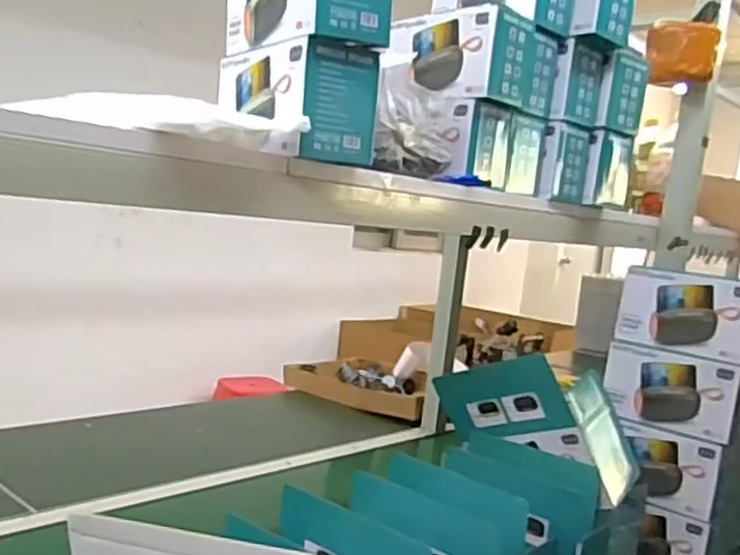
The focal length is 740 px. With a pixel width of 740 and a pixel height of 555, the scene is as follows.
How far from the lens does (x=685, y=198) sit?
1378 mm

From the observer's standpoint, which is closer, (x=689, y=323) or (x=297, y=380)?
(x=689, y=323)

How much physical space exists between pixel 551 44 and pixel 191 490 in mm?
922

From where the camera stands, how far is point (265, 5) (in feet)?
2.385

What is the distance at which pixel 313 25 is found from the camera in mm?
664

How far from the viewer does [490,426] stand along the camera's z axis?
0.938 meters

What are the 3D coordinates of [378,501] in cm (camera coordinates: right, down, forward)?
(0.8, 23.1, 75.5)

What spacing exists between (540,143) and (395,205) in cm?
33.0

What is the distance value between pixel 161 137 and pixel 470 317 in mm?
2139

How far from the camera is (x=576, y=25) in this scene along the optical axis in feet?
3.400

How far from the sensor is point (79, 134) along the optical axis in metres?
0.553

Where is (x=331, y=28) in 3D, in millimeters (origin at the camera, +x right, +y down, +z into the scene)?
(-36, -218, 667)

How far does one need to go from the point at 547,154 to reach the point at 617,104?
0.146m

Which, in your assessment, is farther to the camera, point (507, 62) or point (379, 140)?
point (507, 62)

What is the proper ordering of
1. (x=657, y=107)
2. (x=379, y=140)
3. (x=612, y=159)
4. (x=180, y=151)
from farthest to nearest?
(x=657, y=107) → (x=612, y=159) → (x=379, y=140) → (x=180, y=151)

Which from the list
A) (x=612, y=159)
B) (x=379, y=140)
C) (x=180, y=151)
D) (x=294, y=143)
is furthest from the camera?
(x=612, y=159)

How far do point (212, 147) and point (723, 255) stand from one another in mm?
1415

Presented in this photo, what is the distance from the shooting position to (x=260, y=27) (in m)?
0.737

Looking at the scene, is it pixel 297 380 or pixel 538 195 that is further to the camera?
pixel 297 380

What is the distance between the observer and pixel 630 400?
1077mm

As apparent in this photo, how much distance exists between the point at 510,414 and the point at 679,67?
0.676 m

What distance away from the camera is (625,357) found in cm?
108.8

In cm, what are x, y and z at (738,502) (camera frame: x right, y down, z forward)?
(59.8, 37.0, 124.5)
